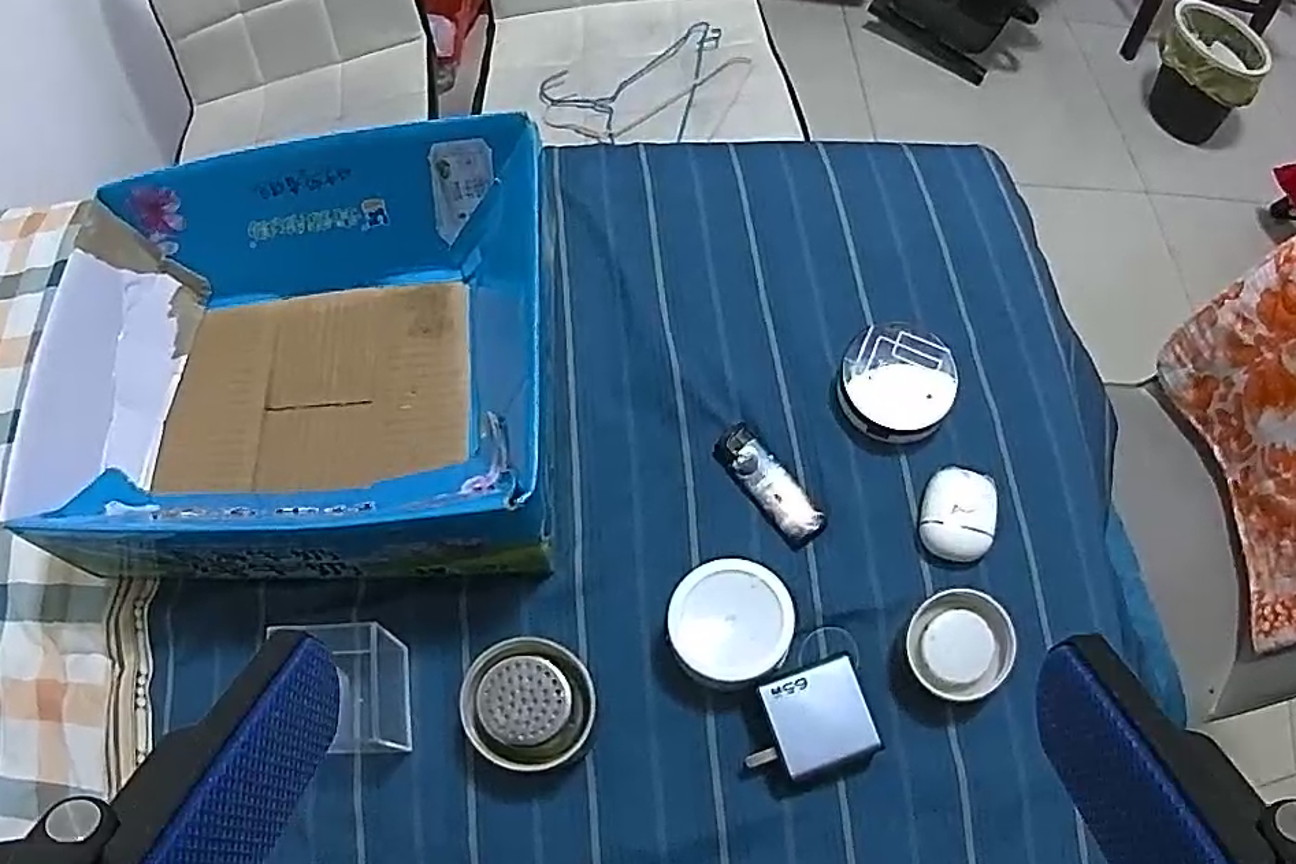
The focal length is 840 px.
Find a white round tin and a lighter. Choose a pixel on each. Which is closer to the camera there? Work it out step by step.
White round tin: at (731, 618), depth: about 43.2 cm
Lighter: at (772, 485), depth: about 49.1 cm
Depths: 43.2 < 49.1
Answer: white round tin
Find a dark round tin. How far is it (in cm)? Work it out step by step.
Position in the image: (898, 381)
Edge pixels: (842, 363), (952, 405)
Apparent size = sqrt((952 - 842)^2 + (405 - 363)^2) = 118 px
Actual size: about 7.4 cm
Depth = focal length * actual size / apparent size = 840 * 7.4 / 118 = 52.7 cm
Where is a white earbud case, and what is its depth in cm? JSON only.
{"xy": [957, 511], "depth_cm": 47.6}
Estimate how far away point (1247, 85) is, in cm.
129.4
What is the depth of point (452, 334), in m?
0.531
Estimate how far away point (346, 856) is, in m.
0.395
